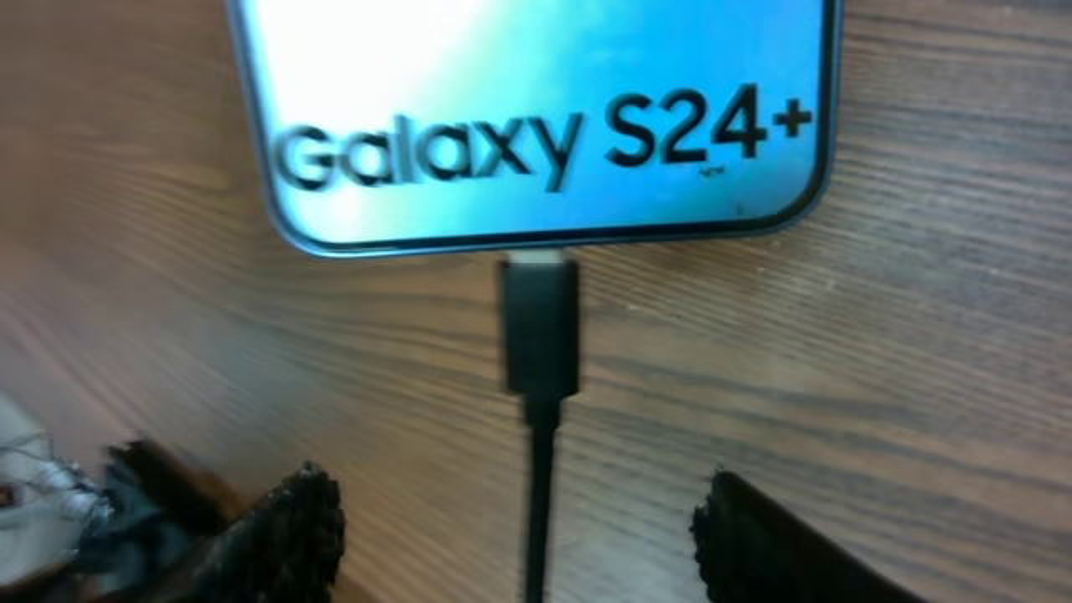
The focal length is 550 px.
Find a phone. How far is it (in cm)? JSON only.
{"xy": [478, 124], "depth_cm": 6.9}
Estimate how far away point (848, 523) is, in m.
0.177
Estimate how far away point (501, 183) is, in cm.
7.0
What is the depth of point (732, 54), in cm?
6.3
